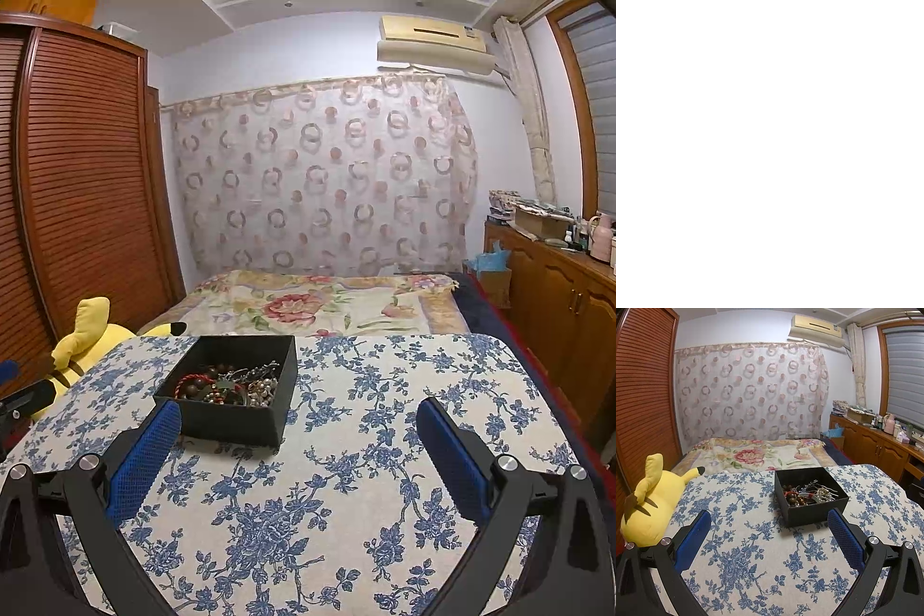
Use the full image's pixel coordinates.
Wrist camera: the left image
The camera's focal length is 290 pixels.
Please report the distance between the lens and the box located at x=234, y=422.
Looks like 248 mm.
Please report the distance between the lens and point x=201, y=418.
Looks like 254 mm.
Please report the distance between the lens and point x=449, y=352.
Looks like 373 mm.
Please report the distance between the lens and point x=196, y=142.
Looks like 1923 mm.
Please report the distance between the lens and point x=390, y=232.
Looks like 2046 mm.
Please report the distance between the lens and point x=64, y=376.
Looks like 506 mm.
